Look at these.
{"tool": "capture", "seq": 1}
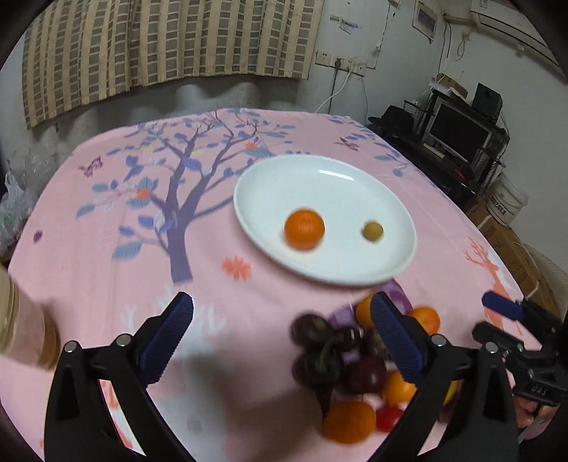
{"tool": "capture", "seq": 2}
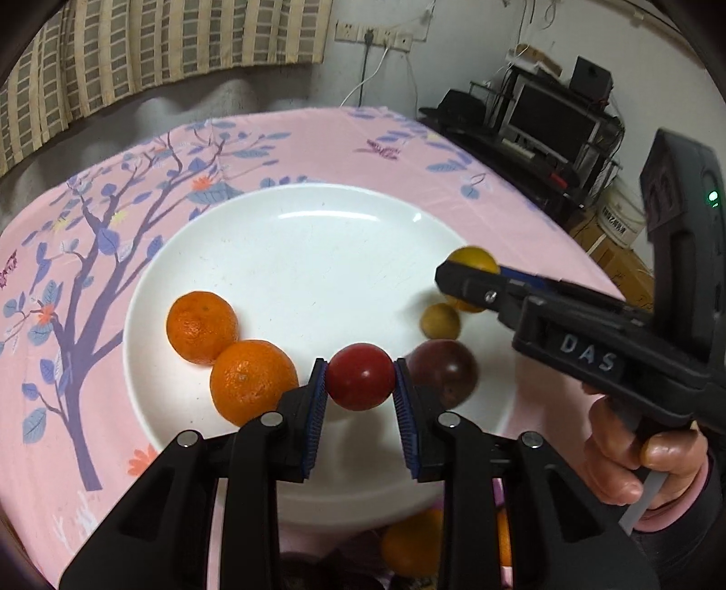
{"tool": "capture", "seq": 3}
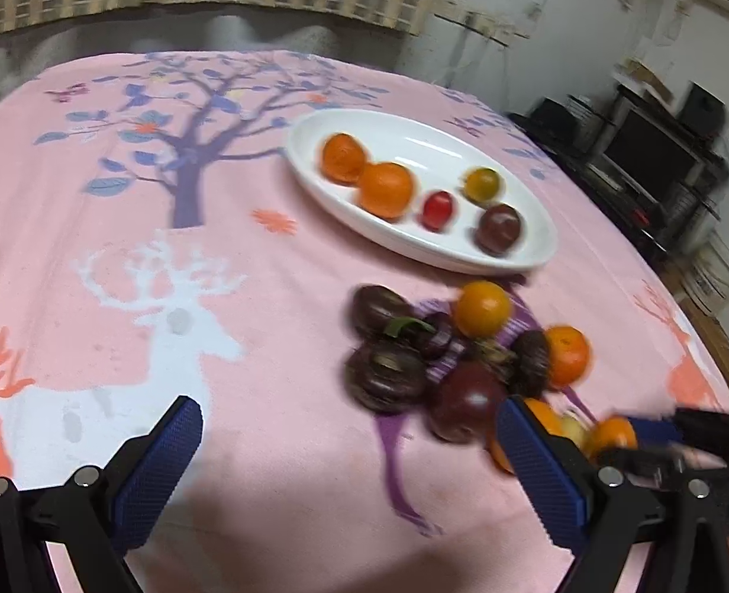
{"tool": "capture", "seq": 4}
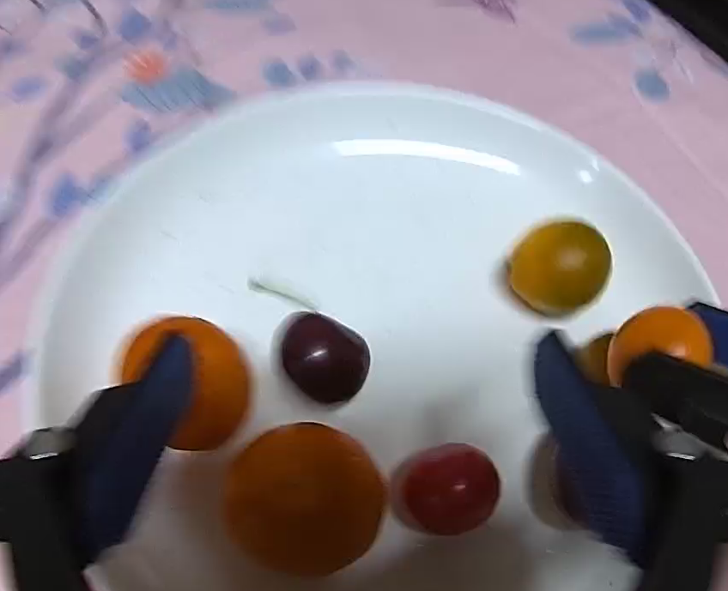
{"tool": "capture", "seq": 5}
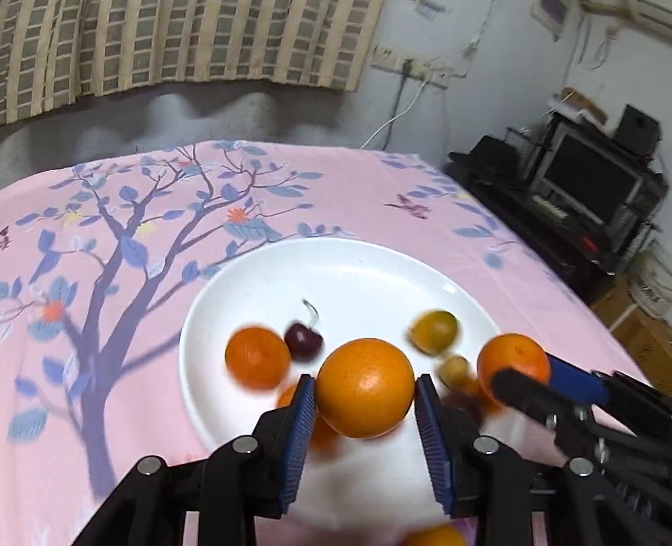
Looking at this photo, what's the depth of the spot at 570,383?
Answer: 13.9 centimetres
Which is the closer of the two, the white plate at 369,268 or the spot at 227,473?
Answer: The spot at 227,473
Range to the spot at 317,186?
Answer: 47.2 centimetres
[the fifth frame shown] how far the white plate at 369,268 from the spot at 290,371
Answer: 13.6 centimetres
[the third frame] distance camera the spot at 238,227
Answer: 22.3 centimetres
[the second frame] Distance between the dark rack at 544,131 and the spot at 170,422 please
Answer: 151.1 centimetres
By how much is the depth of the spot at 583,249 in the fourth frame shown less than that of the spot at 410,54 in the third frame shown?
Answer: 81.6 centimetres
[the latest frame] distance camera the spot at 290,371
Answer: 22.1 centimetres
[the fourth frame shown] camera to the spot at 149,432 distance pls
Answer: 9.3 centimetres
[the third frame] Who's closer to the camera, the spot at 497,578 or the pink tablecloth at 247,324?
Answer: The spot at 497,578
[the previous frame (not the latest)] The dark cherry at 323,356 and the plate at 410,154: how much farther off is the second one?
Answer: 8.2 centimetres
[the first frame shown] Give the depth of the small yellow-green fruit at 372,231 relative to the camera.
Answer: 26.9 centimetres
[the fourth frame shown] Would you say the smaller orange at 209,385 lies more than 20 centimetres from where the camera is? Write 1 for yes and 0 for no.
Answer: 0
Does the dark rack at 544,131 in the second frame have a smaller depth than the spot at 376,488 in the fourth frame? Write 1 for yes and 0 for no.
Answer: 0
